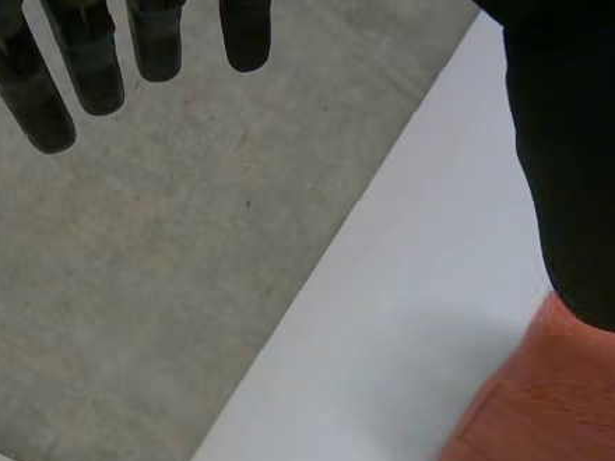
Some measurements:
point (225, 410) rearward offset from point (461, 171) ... 0.13 m.
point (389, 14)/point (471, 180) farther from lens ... Point (389, 14).
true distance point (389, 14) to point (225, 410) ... 0.47 m.
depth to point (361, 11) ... 0.61 m.
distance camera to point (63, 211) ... 0.54 m.
